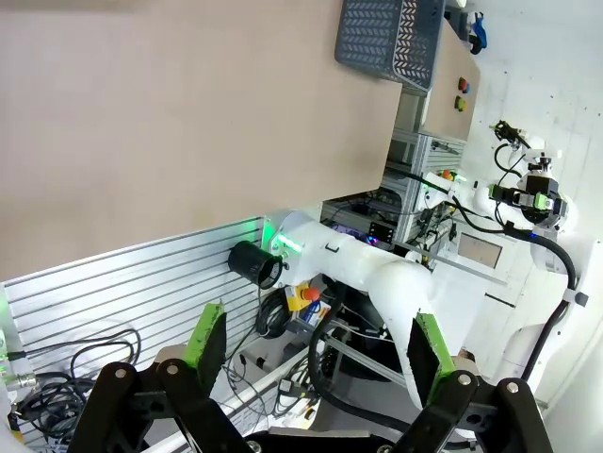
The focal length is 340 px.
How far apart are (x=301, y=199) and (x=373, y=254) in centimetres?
22.4

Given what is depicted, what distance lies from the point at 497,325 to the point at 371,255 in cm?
353.9

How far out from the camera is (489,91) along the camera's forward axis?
120.23 inches

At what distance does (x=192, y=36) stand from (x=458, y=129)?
2345 millimetres

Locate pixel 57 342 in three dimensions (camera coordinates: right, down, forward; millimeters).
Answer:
(-436, 198, 480)

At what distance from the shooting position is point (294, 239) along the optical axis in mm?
840

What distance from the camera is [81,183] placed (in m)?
0.329

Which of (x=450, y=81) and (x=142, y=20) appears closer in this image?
(x=142, y=20)

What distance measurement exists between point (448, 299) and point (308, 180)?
143.0 cm

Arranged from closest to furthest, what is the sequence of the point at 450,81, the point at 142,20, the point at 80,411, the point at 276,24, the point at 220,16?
the point at 142,20, the point at 220,16, the point at 276,24, the point at 80,411, the point at 450,81

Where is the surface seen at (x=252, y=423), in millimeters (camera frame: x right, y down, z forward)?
(-147, 582, 920)

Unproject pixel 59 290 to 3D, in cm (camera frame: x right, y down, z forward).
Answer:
(-40.6, 9.9, 46.8)

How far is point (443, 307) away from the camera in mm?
1753

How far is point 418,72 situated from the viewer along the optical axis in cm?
69.2

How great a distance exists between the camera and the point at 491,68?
117.28 inches

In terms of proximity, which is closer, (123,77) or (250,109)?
(123,77)

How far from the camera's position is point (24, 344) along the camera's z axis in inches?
16.55

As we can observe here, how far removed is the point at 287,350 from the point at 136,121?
34.71 inches

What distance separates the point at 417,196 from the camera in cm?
180.9

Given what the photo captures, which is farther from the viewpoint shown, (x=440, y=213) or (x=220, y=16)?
(x=440, y=213)

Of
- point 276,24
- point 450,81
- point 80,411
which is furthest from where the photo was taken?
point 450,81

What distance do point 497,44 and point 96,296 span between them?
401.8 centimetres

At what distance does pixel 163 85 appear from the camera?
1.203 feet
